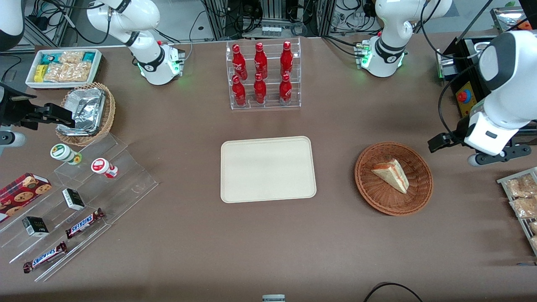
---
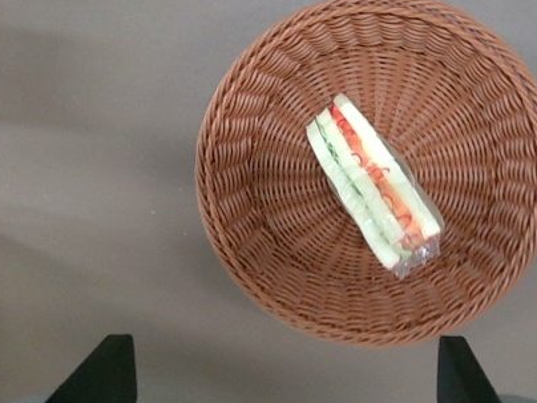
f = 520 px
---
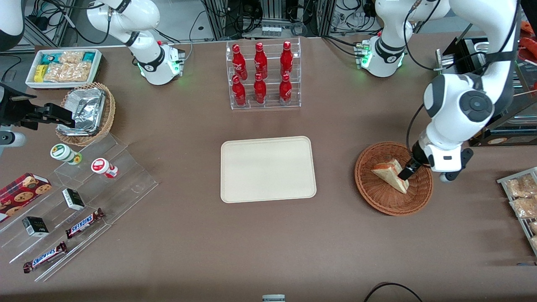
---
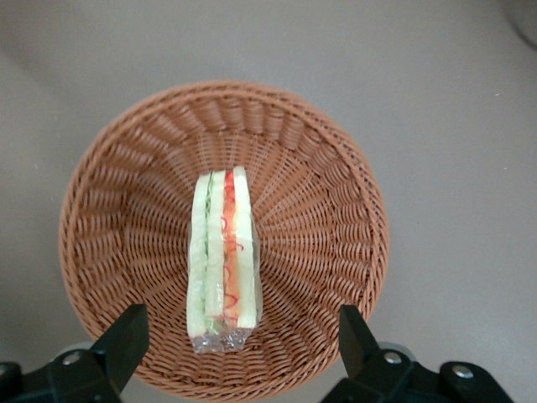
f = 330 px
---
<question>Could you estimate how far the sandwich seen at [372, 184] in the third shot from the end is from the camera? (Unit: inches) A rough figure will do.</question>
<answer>15 inches</answer>
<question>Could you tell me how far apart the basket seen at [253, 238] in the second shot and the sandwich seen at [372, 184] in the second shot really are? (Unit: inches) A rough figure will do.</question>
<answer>5 inches</answer>
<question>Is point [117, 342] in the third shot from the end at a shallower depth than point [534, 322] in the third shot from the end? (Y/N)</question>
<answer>Y</answer>
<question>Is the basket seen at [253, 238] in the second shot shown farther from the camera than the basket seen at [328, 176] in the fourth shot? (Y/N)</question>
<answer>Y</answer>
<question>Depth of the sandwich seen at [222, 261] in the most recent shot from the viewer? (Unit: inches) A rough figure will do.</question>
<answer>9 inches</answer>
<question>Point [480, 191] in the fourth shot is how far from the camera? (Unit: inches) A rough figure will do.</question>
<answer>14 inches</answer>
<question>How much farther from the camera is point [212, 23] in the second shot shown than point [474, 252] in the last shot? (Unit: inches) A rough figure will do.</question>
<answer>4 inches</answer>
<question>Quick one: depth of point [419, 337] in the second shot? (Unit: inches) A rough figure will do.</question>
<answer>17 inches</answer>
